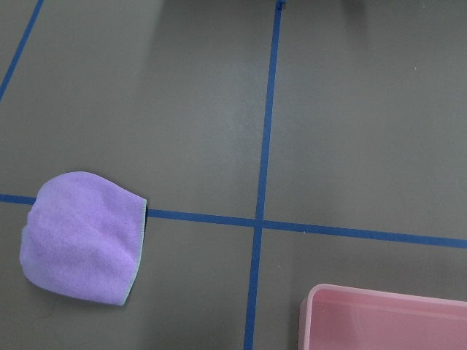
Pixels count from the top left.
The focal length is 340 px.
Toward the purple cloth at [83, 232], the pink bin at [341, 317] must move in the image in this vertical direction: up.
To reach the pink bin at [341, 317], the purple cloth at [83, 232] would have to move horizontally in the image, toward the right.
